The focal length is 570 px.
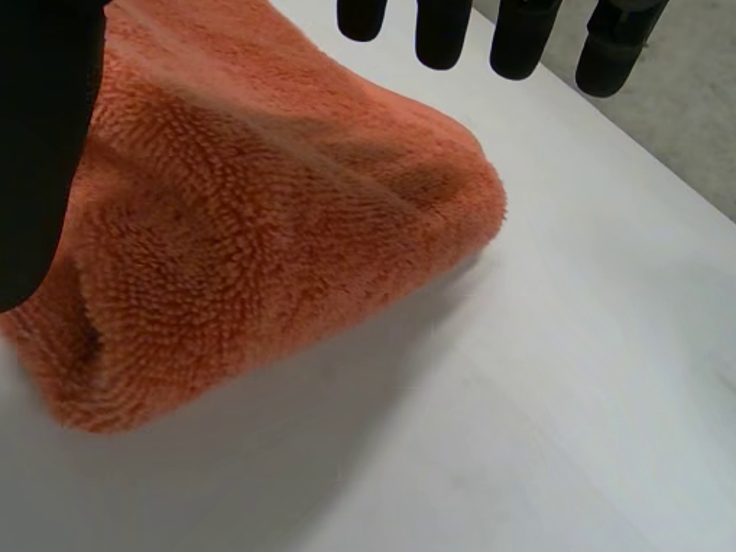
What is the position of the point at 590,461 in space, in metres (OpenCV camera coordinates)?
(0.080, 0.067, 0.210)

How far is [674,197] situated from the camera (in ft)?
1.841

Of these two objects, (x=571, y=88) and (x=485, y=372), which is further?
(x=571, y=88)

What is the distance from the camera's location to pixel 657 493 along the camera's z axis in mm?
218

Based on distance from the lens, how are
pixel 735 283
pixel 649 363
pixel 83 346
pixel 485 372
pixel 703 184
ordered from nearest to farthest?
pixel 83 346
pixel 485 372
pixel 649 363
pixel 735 283
pixel 703 184

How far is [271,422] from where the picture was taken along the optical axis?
152mm

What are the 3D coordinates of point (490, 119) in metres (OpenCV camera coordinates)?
(0.087, -0.112, 0.408)

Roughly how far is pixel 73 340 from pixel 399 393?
98 millimetres

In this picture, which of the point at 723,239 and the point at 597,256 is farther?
the point at 723,239

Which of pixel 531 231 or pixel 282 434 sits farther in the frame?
pixel 531 231

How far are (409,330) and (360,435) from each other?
0.052m

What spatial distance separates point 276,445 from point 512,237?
0.190 meters

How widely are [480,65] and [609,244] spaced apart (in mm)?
222

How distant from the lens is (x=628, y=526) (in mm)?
197

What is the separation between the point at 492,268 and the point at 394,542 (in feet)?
0.485

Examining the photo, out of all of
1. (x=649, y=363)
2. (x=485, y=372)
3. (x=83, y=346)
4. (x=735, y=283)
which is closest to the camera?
(x=83, y=346)

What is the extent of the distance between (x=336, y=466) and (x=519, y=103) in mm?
410

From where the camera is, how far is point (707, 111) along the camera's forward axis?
61.1 cm

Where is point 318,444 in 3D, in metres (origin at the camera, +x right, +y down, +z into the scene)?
(-0.013, 0.046, 0.155)

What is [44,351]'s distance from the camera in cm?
12.4

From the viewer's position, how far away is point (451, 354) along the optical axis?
0.208m

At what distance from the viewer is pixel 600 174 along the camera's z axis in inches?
18.45

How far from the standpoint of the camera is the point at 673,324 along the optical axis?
0.333 m
